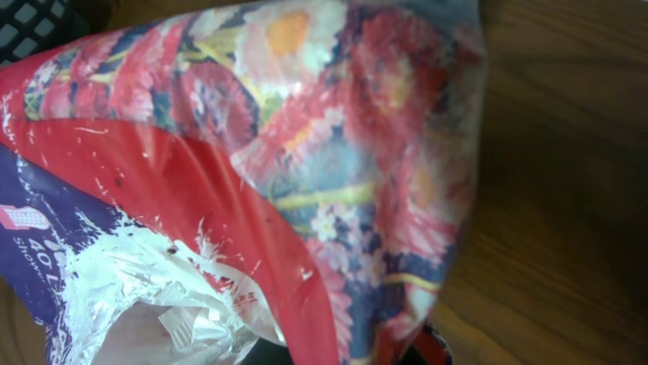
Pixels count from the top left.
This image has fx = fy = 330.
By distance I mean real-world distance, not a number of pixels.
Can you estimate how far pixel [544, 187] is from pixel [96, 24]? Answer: roughly 59 cm
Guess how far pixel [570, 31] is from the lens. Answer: roughly 30 cm
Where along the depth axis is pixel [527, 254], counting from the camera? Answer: roughly 25 cm
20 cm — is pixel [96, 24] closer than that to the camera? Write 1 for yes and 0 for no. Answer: 0
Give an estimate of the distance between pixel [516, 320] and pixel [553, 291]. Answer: roughly 4 cm
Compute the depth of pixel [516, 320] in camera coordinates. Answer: roughly 24 cm
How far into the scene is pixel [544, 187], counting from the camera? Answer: roughly 27 cm
